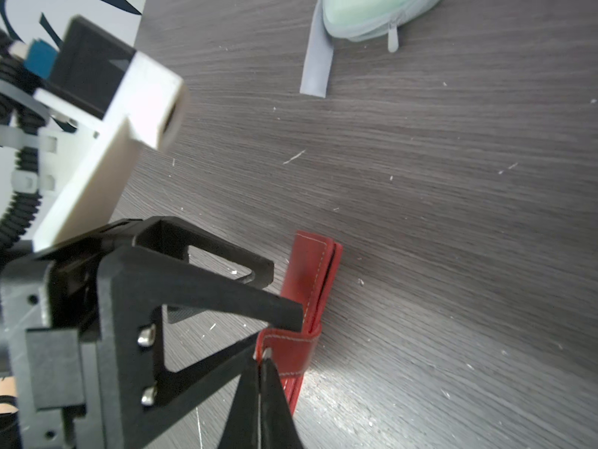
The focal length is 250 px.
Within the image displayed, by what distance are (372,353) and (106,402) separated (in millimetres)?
150

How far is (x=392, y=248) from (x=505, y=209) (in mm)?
60

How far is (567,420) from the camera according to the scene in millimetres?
129

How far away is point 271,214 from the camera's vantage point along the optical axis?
0.229m

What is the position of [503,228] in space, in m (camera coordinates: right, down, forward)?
(0.109, 0.002, 0.149)

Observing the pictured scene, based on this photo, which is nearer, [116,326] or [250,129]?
[116,326]

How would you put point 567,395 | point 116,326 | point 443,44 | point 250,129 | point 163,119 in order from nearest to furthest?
point 116,326
point 163,119
point 567,395
point 443,44
point 250,129

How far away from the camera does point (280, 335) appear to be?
0.106 meters

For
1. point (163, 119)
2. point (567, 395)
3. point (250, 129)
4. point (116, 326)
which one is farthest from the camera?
point (250, 129)

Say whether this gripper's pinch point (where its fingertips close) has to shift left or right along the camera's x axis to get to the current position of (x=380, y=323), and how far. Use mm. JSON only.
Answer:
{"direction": "right", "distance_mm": 63}

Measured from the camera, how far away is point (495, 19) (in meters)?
0.164

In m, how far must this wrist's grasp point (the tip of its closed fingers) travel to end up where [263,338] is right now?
0.011

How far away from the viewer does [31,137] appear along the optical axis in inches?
3.71

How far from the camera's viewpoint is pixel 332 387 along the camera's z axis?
182 mm

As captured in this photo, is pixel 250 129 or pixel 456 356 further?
pixel 250 129

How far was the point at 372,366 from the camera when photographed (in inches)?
6.74

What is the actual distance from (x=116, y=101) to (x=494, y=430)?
22.7cm

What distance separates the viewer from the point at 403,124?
0.182 metres

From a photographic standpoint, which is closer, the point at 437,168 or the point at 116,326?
the point at 116,326

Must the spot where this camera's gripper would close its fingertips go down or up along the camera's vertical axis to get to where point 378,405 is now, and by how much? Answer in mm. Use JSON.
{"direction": "down", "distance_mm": 56}

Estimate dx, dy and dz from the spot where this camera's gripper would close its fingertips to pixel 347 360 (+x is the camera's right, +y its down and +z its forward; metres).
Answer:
(0.043, 0.037, 0.085)

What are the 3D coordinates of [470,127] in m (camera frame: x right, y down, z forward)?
(0.101, -0.054, 0.163)

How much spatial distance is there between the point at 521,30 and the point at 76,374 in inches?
10.11

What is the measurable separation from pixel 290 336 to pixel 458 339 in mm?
102

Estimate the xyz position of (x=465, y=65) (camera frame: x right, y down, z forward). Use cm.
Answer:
(10.1, -9.1, 16.8)

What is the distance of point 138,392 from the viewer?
0.251 ft

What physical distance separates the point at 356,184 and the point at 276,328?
121 millimetres
